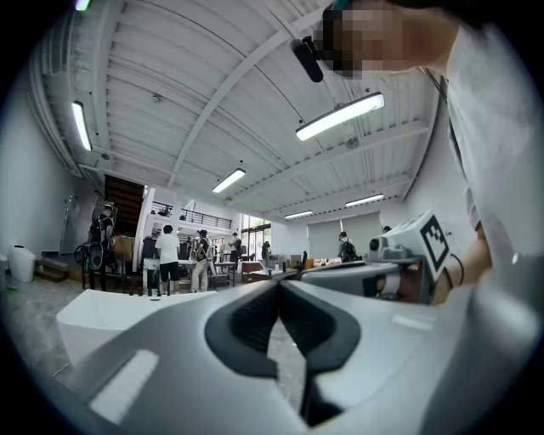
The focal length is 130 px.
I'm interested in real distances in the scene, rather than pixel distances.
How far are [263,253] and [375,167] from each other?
473.1 cm

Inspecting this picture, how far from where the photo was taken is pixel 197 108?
121.4 centimetres

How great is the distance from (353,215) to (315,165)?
10.625ft

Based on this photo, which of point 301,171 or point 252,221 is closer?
point 301,171

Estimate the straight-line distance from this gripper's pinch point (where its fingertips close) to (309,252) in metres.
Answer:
5.376

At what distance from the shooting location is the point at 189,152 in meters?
1.955

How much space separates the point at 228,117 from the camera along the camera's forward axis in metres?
1.419

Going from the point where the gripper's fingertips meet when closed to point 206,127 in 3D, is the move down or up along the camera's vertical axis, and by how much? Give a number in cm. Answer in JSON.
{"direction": "up", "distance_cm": 134.3}

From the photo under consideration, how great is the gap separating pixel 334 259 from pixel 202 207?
229.66 inches

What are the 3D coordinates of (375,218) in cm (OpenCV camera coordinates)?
(366.3, 10.7, 401.0)

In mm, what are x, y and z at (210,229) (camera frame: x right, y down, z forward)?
(-2731, 591, 5075)

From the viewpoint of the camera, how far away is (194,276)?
7.941ft

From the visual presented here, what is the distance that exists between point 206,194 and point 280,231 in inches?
129.83

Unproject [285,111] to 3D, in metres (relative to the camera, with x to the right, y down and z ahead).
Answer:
(0.130, -1.344, 1.385)

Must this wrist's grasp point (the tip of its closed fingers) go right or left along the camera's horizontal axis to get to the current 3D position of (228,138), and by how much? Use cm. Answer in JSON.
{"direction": "left", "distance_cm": 74.6}

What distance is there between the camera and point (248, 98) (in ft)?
3.877

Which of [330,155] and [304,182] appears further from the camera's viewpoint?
[304,182]

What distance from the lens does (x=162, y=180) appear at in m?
2.558

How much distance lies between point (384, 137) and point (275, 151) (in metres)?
1.792

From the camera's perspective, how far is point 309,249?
510.8cm

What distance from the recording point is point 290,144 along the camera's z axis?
77.21 inches

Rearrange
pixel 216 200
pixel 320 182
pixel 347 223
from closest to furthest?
pixel 320 182 < pixel 216 200 < pixel 347 223

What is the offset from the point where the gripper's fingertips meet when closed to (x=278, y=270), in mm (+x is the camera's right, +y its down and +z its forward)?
(45, 818, 1837)

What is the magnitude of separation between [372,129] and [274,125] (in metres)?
1.518

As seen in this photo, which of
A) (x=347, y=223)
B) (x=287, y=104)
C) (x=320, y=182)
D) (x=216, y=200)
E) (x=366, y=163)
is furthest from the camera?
(x=347, y=223)

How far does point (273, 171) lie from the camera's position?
2.688m
